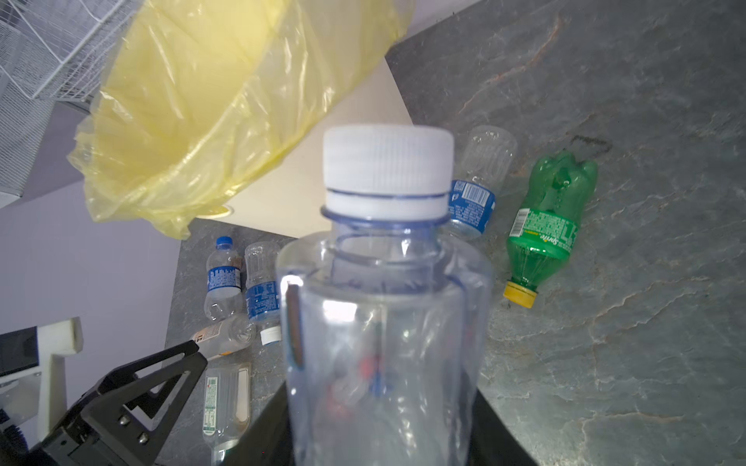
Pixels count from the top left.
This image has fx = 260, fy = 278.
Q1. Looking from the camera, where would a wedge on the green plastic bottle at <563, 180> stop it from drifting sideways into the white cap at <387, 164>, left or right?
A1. Left.

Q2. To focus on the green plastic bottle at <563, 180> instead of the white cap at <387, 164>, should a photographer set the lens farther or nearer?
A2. Farther.

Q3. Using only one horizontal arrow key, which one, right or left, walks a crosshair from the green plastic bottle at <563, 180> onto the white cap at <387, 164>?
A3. Left.

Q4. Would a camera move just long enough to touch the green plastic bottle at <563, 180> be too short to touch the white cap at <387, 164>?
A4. No.

